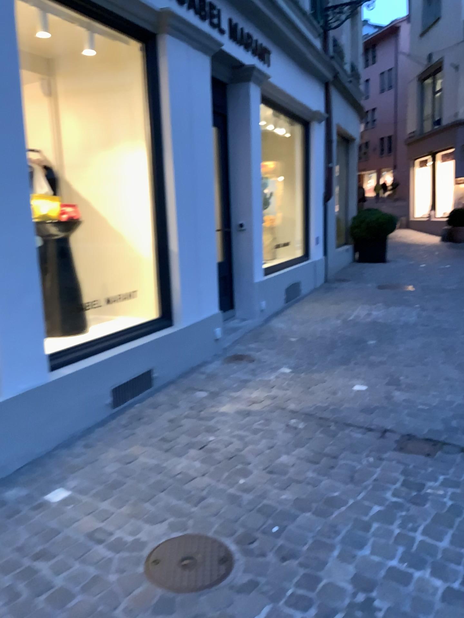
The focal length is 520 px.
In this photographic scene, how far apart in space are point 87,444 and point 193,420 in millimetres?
650

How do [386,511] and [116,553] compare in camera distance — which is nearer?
[116,553]

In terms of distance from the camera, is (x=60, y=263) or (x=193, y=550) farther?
(x=60, y=263)

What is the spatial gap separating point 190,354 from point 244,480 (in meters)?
1.77

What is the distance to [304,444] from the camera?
9.35 feet

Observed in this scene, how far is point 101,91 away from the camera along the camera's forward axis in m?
4.08

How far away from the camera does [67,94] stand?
4191 mm

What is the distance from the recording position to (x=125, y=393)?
3.50m

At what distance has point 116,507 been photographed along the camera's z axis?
90.5 inches

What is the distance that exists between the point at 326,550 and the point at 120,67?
11.9ft

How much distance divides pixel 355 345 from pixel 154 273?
193cm

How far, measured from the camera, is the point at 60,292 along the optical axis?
3590mm

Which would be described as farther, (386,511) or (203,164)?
(203,164)

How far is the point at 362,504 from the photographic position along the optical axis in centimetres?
227

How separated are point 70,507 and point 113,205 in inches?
101

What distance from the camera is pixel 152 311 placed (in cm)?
425

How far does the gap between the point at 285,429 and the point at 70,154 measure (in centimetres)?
285

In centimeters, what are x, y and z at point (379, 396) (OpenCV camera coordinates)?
(100, 64, 351)

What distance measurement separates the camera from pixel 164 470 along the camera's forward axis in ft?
8.55

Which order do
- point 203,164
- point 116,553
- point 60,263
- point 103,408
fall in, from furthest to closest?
point 203,164 > point 60,263 > point 103,408 > point 116,553

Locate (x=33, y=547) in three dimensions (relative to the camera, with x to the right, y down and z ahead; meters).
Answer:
(-0.77, 0.96, 2.03)

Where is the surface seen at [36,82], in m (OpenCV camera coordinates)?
(-1.61, -1.82, 4.29)

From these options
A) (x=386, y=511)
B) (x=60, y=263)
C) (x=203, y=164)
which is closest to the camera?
(x=386, y=511)
